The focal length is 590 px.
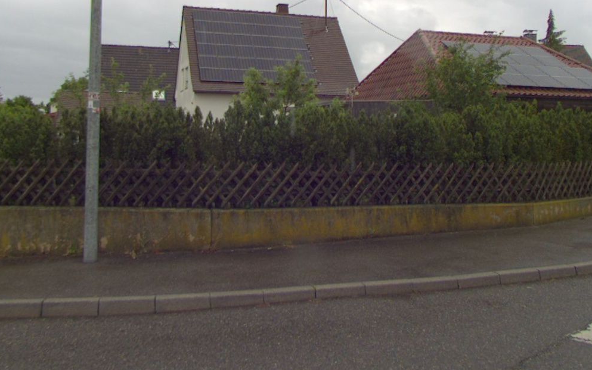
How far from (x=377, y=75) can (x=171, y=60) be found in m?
32.4

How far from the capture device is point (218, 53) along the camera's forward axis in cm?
3077

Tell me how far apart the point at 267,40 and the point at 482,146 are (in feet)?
80.5

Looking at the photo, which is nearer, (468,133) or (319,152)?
(319,152)

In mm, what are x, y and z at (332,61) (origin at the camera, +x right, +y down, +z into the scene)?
(2020, -6668, 32847)

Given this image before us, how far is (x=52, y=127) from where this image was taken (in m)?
7.83

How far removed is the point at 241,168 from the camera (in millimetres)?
7569

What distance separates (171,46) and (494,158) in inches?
1857

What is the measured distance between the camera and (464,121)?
9.13 m

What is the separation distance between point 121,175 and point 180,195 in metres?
0.80

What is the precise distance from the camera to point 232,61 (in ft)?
100

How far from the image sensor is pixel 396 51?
2270 cm

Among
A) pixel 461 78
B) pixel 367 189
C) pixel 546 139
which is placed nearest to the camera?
pixel 367 189

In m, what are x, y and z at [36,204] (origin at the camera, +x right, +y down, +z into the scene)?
(-3.30, 0.24, 7.37)

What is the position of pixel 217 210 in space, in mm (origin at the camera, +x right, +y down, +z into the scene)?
(-994, 306, 7430)

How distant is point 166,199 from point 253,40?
25.7 m

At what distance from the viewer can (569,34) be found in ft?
146

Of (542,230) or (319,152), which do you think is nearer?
(319,152)

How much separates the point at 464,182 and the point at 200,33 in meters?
24.7

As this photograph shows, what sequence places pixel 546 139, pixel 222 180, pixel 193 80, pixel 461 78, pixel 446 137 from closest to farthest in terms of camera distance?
pixel 222 180, pixel 446 137, pixel 546 139, pixel 461 78, pixel 193 80

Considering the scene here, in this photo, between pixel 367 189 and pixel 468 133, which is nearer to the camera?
pixel 367 189

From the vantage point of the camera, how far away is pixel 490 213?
896 cm

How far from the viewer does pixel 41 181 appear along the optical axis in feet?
25.4
